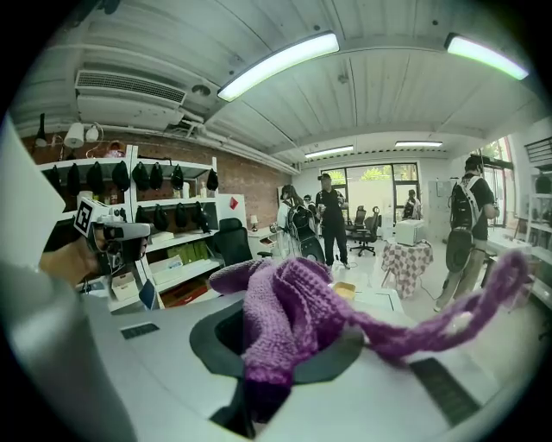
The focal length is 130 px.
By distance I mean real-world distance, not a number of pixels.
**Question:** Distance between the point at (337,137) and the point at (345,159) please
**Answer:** Somewhere around 6.5 ft.

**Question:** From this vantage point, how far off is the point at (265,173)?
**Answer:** Around 12.6 ft.

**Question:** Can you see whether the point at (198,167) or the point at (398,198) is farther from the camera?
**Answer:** The point at (398,198) is further away.

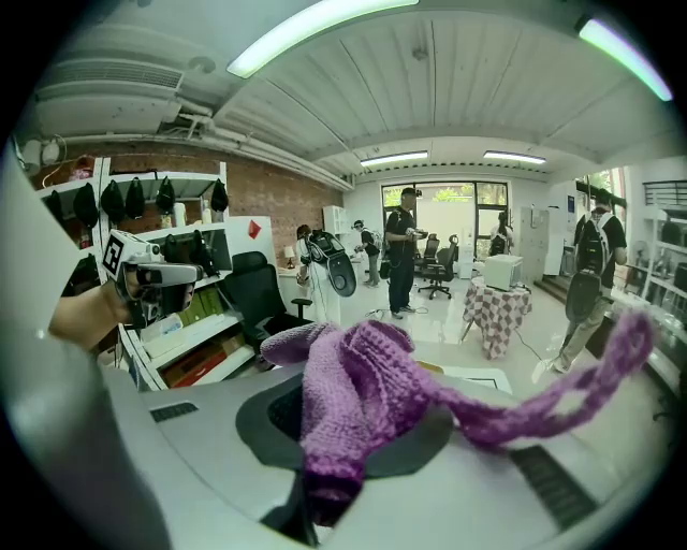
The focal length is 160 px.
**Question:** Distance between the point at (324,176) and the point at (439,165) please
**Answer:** Somewhere around 9.9 ft.

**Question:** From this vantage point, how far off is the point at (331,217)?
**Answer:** Around 12.5 ft.

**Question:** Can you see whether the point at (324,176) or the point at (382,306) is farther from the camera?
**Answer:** The point at (324,176) is further away.

